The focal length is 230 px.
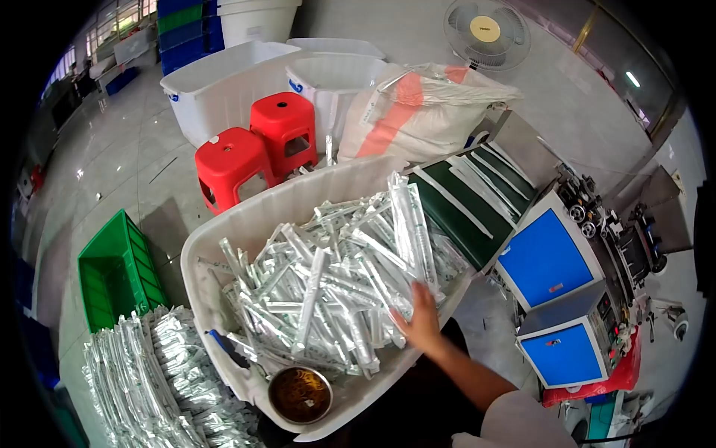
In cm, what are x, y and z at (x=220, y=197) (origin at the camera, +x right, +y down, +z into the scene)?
(-52.1, -15.3, 71.3)

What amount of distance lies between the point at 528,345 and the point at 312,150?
139.9cm

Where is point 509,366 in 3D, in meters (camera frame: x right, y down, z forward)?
(0.748, 0.651, 0.858)

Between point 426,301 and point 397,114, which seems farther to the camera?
point 397,114

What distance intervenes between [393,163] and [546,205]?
1.997 feet

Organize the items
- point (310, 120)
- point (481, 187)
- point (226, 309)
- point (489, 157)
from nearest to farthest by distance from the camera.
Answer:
1. point (226, 309)
2. point (481, 187)
3. point (489, 157)
4. point (310, 120)

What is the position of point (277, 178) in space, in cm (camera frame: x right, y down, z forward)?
(-41.4, -29.4, 103.3)

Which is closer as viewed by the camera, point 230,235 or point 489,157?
point 230,235

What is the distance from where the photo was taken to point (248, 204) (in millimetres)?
498

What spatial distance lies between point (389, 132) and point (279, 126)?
45.0 cm

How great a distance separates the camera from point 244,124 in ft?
3.406

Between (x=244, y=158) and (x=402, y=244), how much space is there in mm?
605

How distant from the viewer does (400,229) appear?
1.942 feet

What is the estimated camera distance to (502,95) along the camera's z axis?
0.452 metres

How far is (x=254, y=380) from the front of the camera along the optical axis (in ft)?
1.268

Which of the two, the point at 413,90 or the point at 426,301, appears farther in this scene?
the point at 413,90

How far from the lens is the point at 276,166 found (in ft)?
3.187

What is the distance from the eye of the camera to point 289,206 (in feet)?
2.025

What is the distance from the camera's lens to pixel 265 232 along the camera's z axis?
0.633m

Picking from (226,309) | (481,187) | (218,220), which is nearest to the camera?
(218,220)

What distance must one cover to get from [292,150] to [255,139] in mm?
510

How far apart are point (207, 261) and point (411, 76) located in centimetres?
70.4

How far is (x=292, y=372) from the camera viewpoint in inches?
16.97
